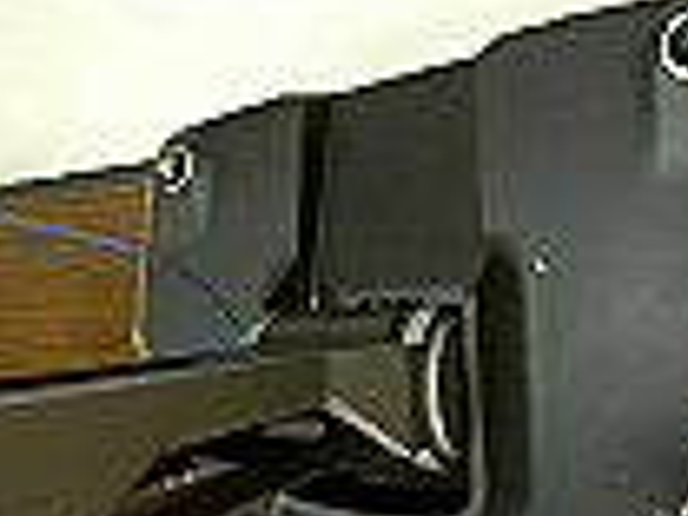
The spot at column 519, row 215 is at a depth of 18.5 in.
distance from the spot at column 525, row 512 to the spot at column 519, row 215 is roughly 8.9 in
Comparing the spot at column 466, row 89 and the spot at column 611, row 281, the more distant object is the spot at column 466, row 89.
